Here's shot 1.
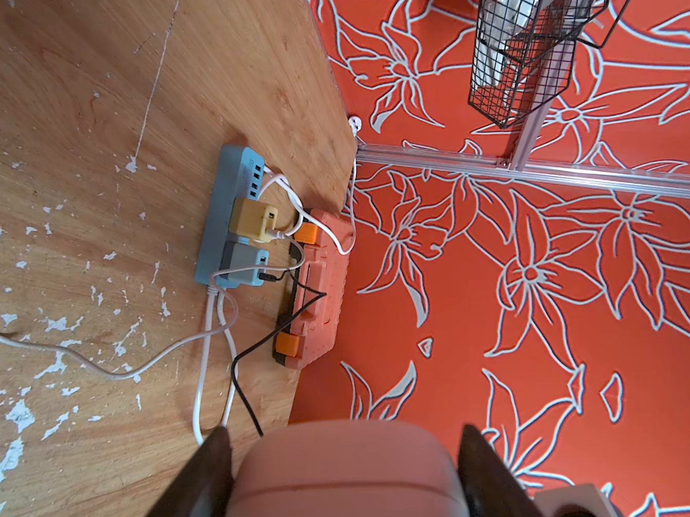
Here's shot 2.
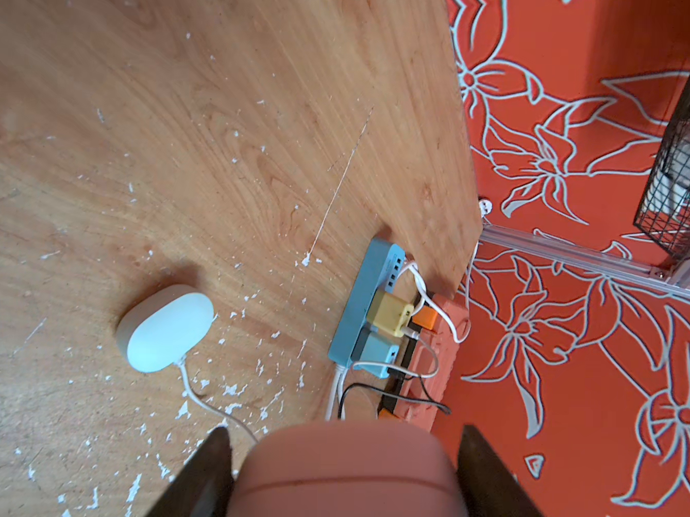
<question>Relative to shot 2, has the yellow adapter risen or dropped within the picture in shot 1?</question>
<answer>risen</answer>
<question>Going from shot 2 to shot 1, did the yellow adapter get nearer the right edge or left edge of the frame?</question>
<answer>left edge</answer>
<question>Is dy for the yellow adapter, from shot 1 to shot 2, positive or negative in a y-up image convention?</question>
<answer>negative</answer>
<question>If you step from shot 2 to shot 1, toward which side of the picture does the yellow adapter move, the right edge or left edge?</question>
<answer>left edge</answer>
